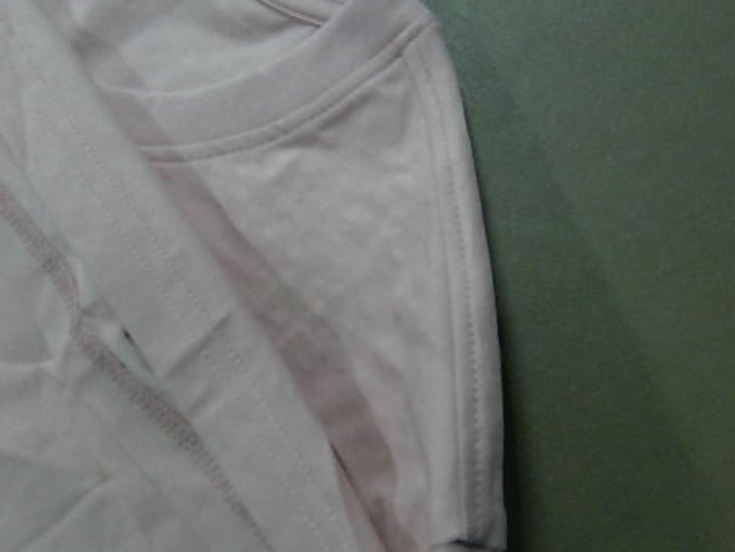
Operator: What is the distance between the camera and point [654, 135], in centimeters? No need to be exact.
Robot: Approx. 20 cm
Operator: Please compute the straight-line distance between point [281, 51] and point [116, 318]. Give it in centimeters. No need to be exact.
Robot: Approx. 9 cm
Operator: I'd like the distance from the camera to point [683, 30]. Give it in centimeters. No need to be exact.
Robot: Approx. 20 cm
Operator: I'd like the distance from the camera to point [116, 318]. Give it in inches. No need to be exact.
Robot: Approx. 8 in
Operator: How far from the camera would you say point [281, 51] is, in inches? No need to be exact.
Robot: Approx. 9 in
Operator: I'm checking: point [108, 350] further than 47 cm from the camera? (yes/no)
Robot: No
